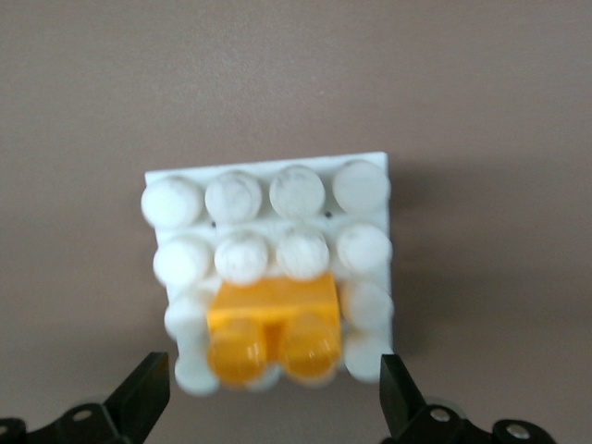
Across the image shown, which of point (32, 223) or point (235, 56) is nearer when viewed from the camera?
point (235, 56)

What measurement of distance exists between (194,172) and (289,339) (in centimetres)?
10.2

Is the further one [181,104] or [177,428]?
[177,428]

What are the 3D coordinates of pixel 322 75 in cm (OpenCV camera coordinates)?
(1.2, -7.8, 18.4)

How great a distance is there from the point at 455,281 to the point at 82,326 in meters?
0.227

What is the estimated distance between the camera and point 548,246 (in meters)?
0.207

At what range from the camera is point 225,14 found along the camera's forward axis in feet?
0.580

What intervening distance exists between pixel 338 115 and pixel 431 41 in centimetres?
5.9

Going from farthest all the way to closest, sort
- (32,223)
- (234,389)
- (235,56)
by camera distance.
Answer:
(234,389), (32,223), (235,56)

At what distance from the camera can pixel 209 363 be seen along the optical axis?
6.00 inches

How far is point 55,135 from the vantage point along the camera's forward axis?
0.190 m

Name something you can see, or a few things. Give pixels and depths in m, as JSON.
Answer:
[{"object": "yellow block", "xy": [270, 319], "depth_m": 0.167}]

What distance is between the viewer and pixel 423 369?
226 millimetres

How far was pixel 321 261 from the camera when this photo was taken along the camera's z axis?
0.191 metres

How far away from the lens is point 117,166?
0.195 metres

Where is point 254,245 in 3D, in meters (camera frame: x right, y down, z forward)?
(-0.023, 0.010, 0.191)

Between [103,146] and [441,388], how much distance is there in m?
0.250

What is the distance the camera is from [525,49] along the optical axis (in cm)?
18.2
